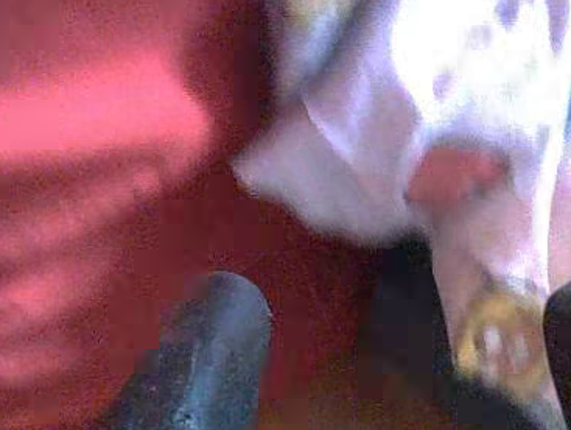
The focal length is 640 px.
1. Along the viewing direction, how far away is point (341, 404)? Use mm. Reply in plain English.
The estimated depth of point (341, 404) from the camera is 767 mm.
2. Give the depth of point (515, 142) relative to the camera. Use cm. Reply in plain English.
Looking through the camera, point (515, 142) is about 29.9 cm away.
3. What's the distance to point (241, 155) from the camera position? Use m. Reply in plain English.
Point (241, 155) has a depth from the camera of 0.349 m.
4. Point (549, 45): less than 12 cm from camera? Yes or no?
no
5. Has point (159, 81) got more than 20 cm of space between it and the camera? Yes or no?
yes
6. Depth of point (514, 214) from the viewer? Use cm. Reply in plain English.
In camera coordinates, point (514, 214) has a depth of 31.9 cm.
